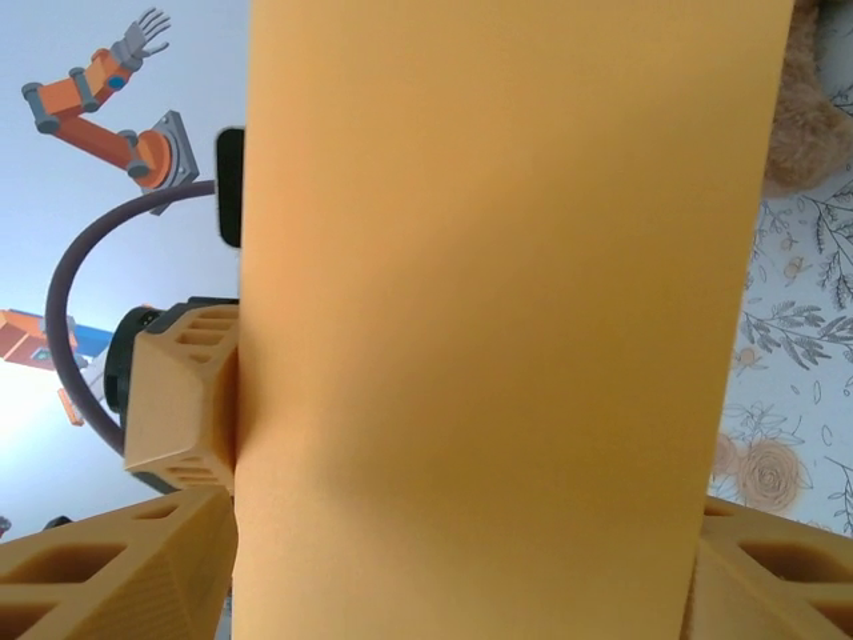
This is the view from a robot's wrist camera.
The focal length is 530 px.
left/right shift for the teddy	Right: 0.200 m
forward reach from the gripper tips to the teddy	0.217 m
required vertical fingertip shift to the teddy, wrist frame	Up: 0.039 m
